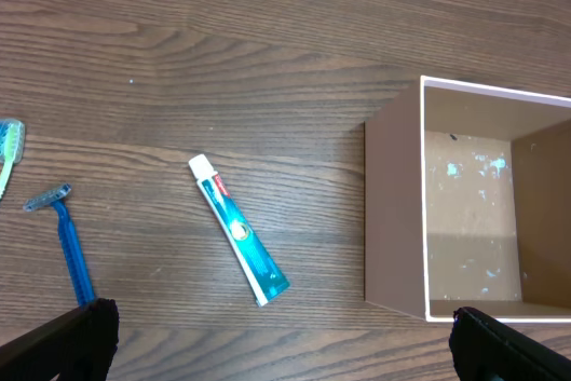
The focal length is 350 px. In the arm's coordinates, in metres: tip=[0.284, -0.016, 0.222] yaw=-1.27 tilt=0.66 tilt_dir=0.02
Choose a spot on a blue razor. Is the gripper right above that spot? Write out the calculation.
Blue razor: at (50, 198)
Going straight down, the gripper lands at: (227, 276)
Offset right in the image ≈ -0.144 m
Offset up in the image ≈ 0.062 m
Image right, in the arm's axes = (cos(yaw), sin(yaw)) = (cos(-1.27), sin(-1.27)) = (0.296, -0.955)
Image up, in the arm's axes = (-sin(yaw), cos(yaw)) = (0.955, 0.296)
Move = offset right × image right + offset up × image up = -0.144 × (0.296, -0.955) + 0.062 × (0.955, 0.296) = (0.017, 0.156) m
New position = tip + move = (0.284, -0.016) + (0.017, 0.156) = (0.301, 0.140) m
Length of the move = √(0.017² + 0.156²) = 0.157 m
Lined up (within 0.02 m)? 0.157 ≥ 0.02, so no
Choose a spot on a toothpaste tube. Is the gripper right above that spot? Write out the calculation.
Toothpaste tube: at (268, 281)
Going straight down, the gripper lands at: (227, 276)
Offset right in the image ≈ 0.036 m
Offset up in the image ≈ -0.004 m
Image right, in the arm's axes = (cos(yaw), sin(yaw)) = (cos(-1.27), sin(-1.27)) = (0.296, -0.955)
Image up, in the arm's axes = (-sin(yaw), cos(yaw)) = (0.955, 0.296)
Move = offset right × image right + offset up × image up = 0.036 × (0.296, -0.955) + (-0.004) × (0.955, 0.296) = (0.007, -0.036) m
New position = tip + move = (0.284, -0.016) + (0.007, -0.036) = (0.291, -0.052) m
Length of the move = √(0.007² + (-0.036)²) = 0.037 m
Lined up (within 0.02 m)? 0.037 ≥ 0.02, so no
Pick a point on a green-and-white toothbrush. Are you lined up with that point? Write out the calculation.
Green-and-white toothbrush: at (4, 138)
Going straight down, the gripper lands at: (227, 276)
Offset right in the image ≈ -0.184 m
Offset up in the image ≈ 0.108 m
Image right, in the arm's axes = (cos(yaw), sin(yaw)) = (cos(-1.27), sin(-1.27)) = (0.296, -0.955)
Image up, in the arm's axes = (-sin(yaw), cos(yaw)) = (0.955, 0.296)
Move = offset right × image right + offset up × image up = -0.184 × (0.296, -0.955) + 0.108 × (0.955, 0.296) = (0.049, 0.208) m
New position = tip + move = (0.284, -0.016) + (0.049, 0.208) = (0.333, 0.192) m
Length of the move = √(0.049² + 0.208²) = 0.214 m
Lined up (within 0.02 m)? 0.214 ≥ 0.02, so no
